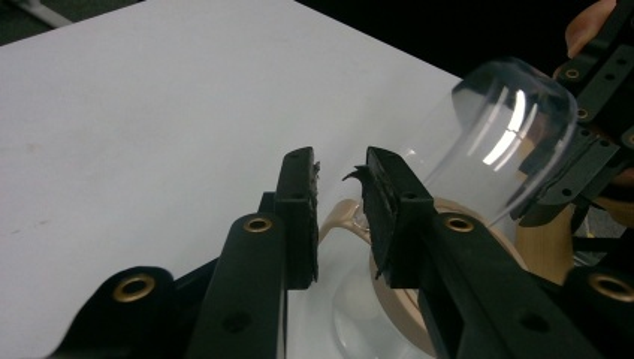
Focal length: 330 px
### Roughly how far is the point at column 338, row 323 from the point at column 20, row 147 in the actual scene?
10.5 inches

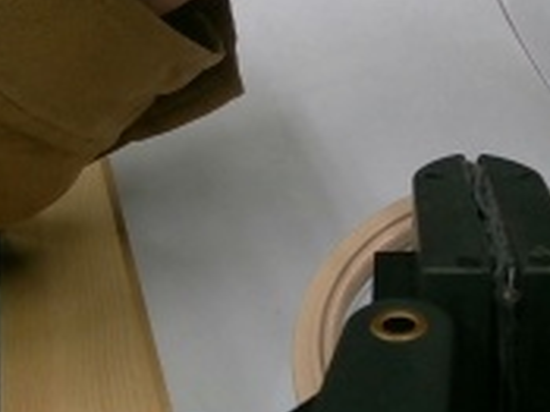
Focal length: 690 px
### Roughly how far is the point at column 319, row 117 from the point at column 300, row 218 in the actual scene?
2.4 inches

